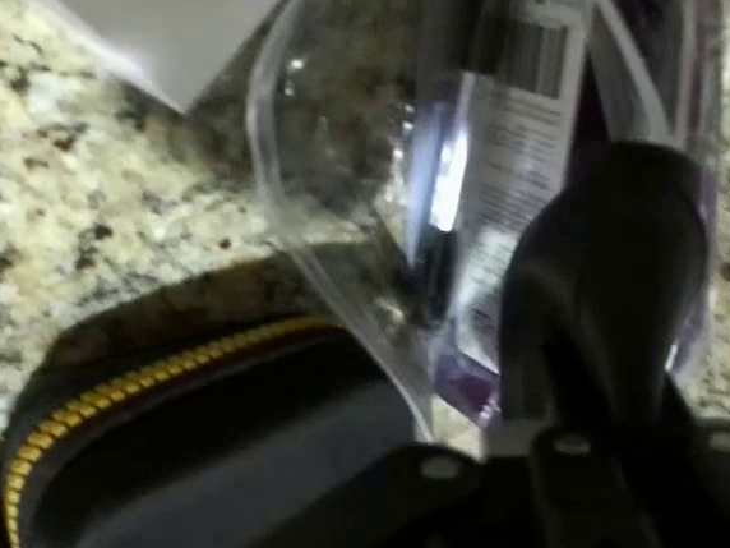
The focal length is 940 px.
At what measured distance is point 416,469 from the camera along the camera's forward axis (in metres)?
0.118

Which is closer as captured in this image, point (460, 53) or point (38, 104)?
point (38, 104)

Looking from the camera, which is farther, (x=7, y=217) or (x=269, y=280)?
(x=269, y=280)

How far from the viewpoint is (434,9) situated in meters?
0.260

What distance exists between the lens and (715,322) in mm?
343

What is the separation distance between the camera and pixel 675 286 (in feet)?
0.474

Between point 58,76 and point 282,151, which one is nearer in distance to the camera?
point 58,76

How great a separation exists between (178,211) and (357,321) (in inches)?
2.70

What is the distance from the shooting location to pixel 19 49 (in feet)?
0.684

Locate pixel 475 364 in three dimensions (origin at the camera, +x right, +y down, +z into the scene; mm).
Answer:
(33, 27, 274)

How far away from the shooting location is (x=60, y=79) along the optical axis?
0.215 metres

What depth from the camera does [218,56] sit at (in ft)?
0.599

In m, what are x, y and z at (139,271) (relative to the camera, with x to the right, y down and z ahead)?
(-0.056, 0.000, 0.241)

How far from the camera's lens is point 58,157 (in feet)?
0.725

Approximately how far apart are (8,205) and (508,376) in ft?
0.405

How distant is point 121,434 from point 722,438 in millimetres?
136

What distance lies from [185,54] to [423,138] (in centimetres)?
10.6

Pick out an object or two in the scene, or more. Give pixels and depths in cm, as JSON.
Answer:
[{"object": "white barcode label", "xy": [523, 96], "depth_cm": 25.4}]
